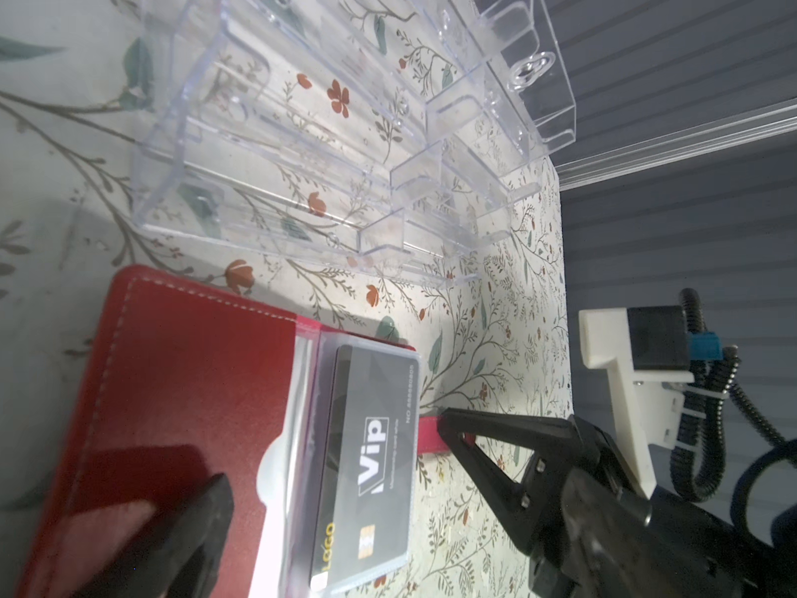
the red card holder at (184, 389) lateral offset from the jaws (centimetres; count right as positive) = -5.7
up-down alignment to the red card holder, tool frame (centimetres; use signs: + is up) = 2.7
axial distance tip to the red card holder (centimetres) = 0.8
